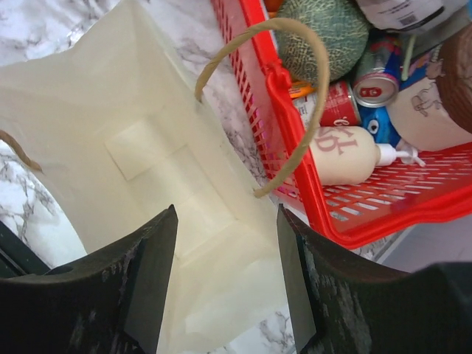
> How far should the hand move laterally to line up with the red basket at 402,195? Roughly is fine.
Right: 170 mm.
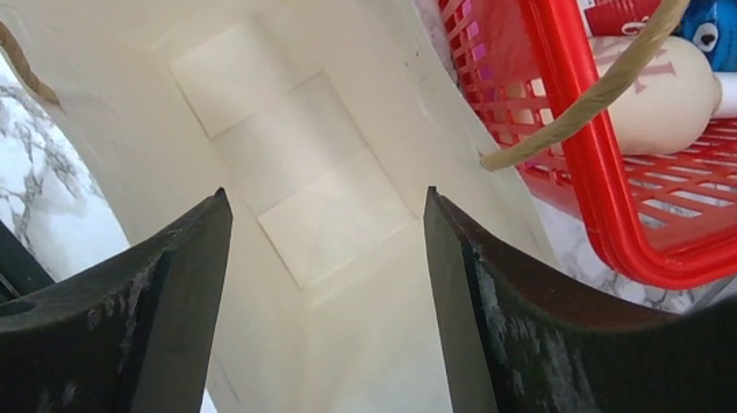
> How far should the hand move laterally to line up with the red basket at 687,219? Roughly is fine.
Right: 154 mm.
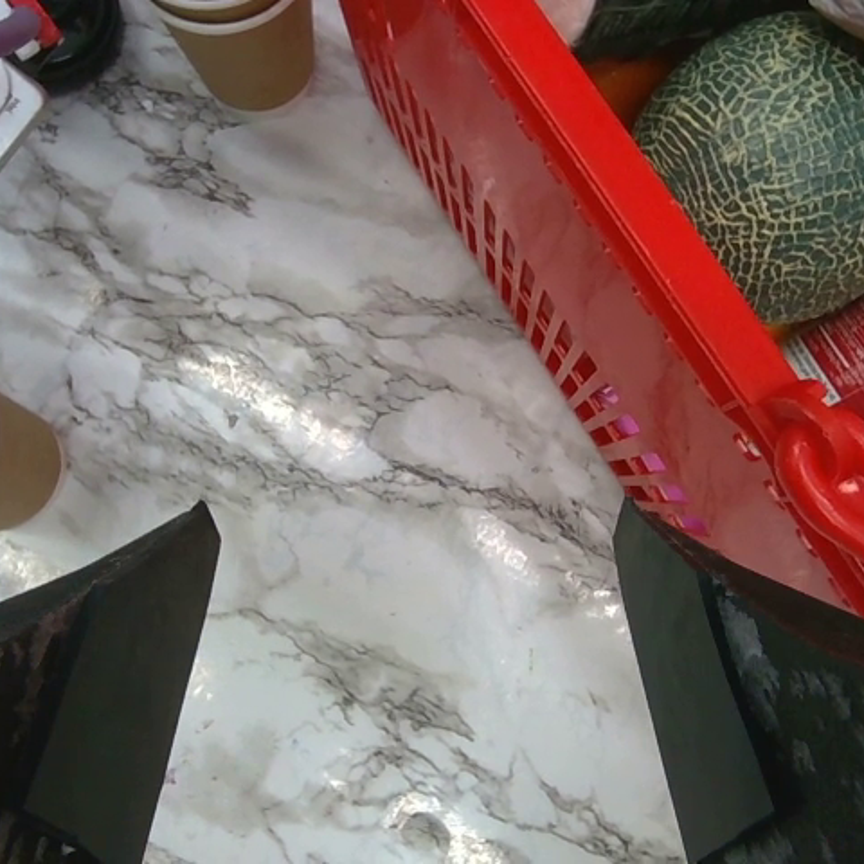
> How far should the hand move laterally to line up with the cup at 254,62? Roughly is fine.
Left: 86 mm.
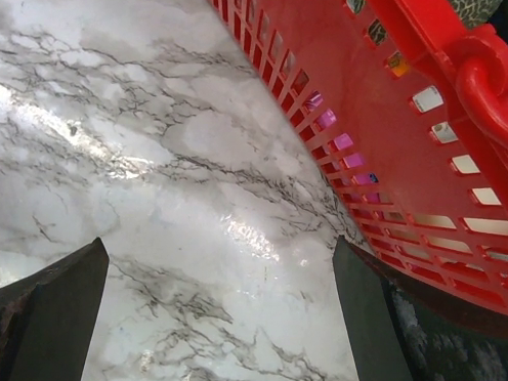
> How far should the hand move laterally to line up with the red basket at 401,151? Roughly is fine.
Right: 89 mm.
